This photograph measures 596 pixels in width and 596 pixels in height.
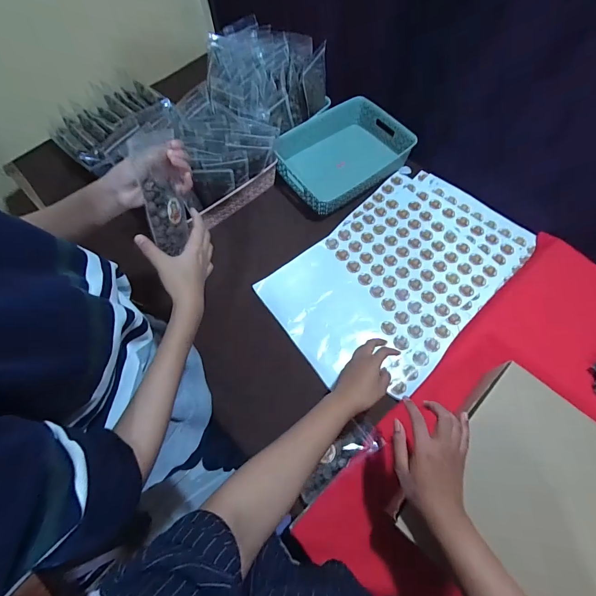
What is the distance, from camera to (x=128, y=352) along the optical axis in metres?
0.45

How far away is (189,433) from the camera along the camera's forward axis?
0.54 meters

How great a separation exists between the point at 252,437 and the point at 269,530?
0.28 metres

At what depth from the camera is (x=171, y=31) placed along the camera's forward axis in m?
1.12

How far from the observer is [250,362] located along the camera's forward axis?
0.69 metres

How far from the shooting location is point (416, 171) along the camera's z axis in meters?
0.88

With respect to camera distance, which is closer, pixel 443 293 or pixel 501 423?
pixel 501 423

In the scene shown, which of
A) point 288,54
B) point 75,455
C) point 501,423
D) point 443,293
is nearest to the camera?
point 75,455

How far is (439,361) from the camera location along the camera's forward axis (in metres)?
0.66

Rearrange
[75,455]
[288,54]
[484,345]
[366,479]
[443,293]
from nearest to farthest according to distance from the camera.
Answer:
[75,455] < [366,479] < [484,345] < [443,293] < [288,54]

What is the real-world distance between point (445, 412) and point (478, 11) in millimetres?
717

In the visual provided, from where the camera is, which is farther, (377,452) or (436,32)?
(436,32)

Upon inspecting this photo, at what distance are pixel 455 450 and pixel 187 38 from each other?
1443 millimetres

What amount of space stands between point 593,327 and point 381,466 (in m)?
0.49

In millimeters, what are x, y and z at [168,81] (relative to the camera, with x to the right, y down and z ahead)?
(-465, -778, 1179)

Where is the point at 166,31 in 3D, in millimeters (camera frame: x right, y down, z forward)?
(-449, -905, 1113)

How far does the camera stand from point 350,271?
0.75 meters

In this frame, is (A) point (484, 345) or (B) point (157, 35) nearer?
(A) point (484, 345)

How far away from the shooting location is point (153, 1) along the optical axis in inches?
42.08

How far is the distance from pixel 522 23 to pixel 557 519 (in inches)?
30.55

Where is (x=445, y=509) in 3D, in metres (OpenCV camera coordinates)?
(0.176, 0.254, 0.402)

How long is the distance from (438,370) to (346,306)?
0.22 m

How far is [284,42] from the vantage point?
856 millimetres
